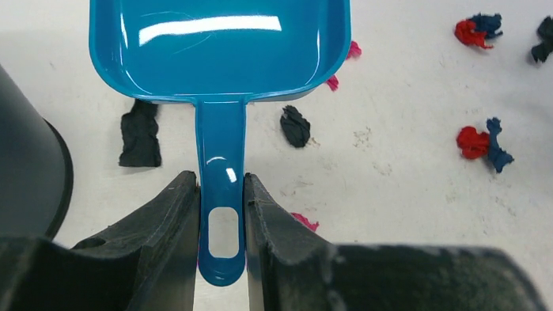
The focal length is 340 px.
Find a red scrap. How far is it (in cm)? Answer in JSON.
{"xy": [470, 37], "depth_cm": 54.4}
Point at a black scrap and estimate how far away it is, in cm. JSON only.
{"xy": [139, 156], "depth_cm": 39.1}
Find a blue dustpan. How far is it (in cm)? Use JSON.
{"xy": [221, 20], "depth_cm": 16.2}
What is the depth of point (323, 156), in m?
0.43
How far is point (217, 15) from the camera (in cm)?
16.2
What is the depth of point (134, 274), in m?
0.06
